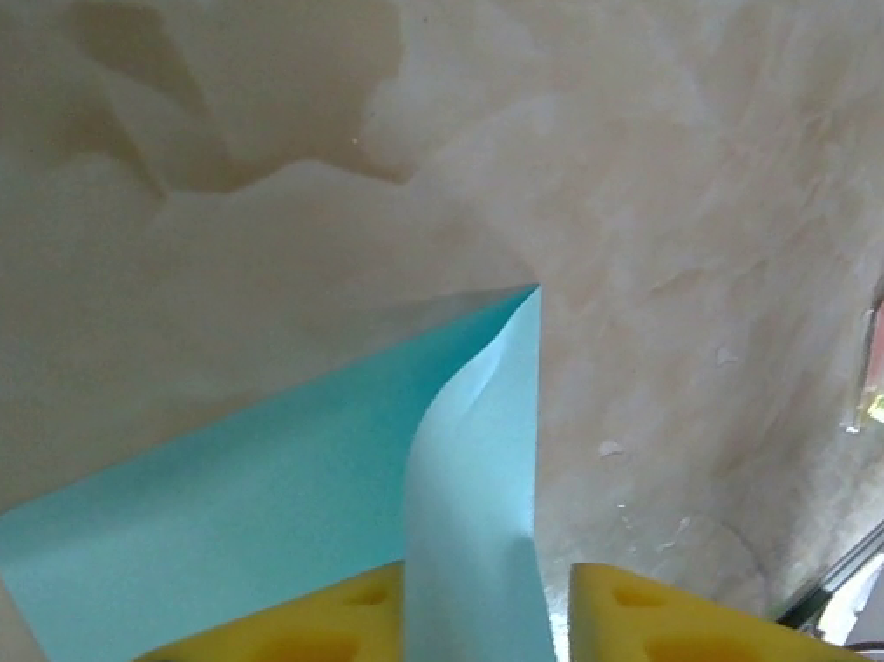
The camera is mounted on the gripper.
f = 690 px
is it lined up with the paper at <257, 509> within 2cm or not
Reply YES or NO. NO.
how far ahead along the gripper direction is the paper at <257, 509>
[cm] 1.6cm.
